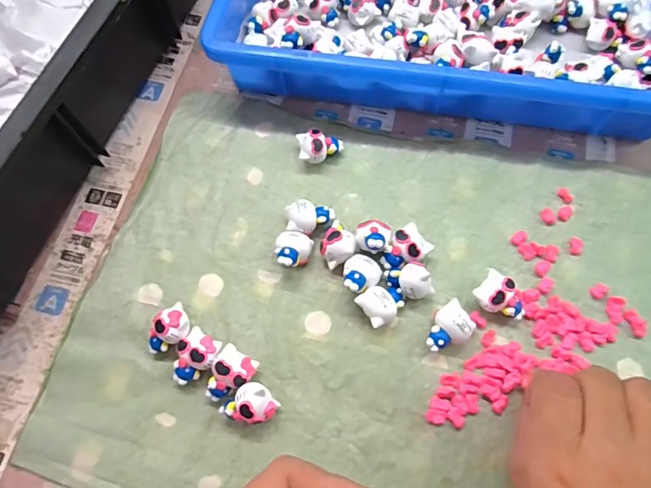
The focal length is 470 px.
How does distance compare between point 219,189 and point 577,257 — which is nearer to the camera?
point 577,257

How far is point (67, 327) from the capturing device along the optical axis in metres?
0.336

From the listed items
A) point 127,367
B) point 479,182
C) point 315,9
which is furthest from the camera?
point 315,9

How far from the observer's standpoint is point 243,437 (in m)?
0.302

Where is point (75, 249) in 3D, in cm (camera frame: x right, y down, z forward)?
(-18.8, 0.4, 36.1)

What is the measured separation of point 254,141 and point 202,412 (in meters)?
0.209

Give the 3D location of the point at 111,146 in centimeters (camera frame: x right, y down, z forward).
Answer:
(-17.4, -8.0, 39.3)

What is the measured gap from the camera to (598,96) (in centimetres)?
32.0

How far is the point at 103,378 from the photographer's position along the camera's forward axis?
0.318 meters

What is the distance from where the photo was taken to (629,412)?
0.774 ft

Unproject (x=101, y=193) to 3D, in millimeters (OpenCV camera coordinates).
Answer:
(-176, -40, 379)

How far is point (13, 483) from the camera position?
30.2cm

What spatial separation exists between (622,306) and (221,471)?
28.6 cm

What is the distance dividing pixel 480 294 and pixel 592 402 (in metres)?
0.093

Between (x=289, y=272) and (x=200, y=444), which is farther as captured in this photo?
(x=289, y=272)

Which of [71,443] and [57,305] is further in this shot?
[57,305]

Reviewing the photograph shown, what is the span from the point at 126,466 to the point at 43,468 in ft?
0.177

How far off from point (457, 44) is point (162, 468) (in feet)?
1.183

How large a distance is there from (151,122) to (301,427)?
0.900 ft

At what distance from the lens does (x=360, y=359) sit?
12.34 inches

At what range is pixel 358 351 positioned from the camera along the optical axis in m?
0.315

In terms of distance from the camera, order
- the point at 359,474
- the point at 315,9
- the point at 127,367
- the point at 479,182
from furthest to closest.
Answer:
1. the point at 315,9
2. the point at 479,182
3. the point at 127,367
4. the point at 359,474

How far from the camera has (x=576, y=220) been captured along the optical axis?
0.345m
